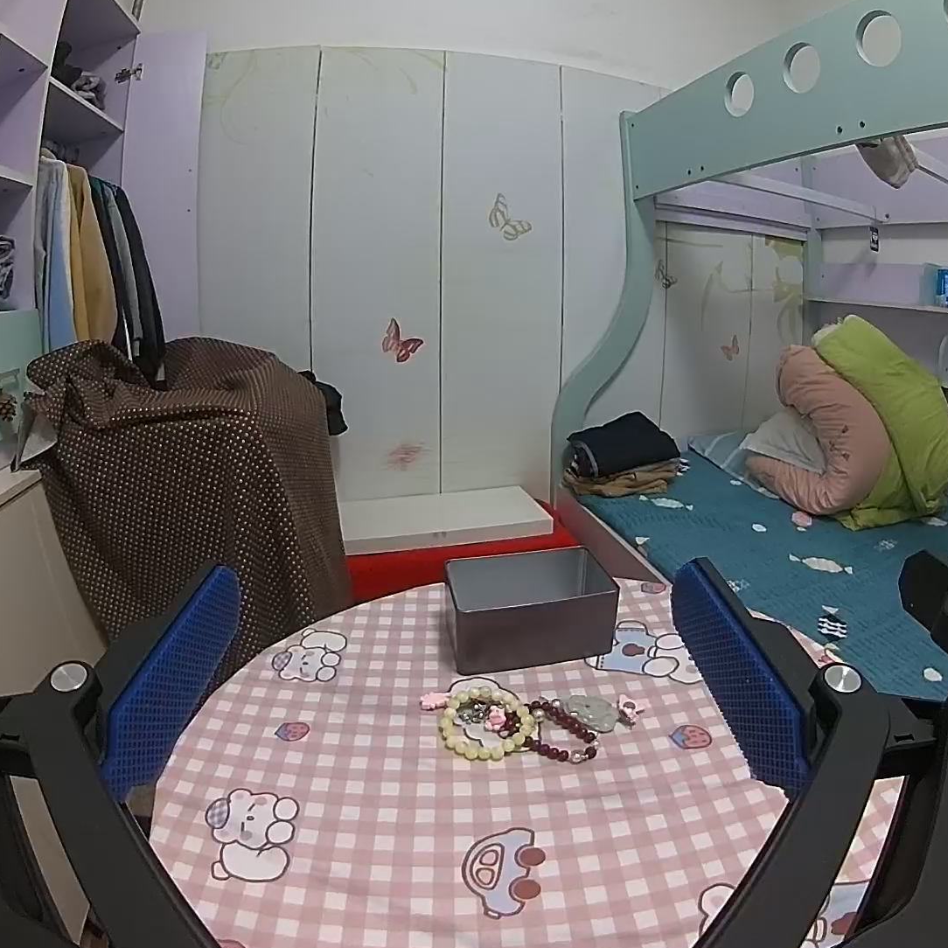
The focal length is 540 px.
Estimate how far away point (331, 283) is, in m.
1.60
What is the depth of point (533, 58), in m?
1.58
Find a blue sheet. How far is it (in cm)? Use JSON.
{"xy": [790, 571], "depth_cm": 106.0}
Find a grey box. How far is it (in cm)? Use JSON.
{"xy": [542, 607], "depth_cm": 42.7}
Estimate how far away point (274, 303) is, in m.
1.57
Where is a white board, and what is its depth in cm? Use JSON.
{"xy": [503, 220], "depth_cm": 166.3}
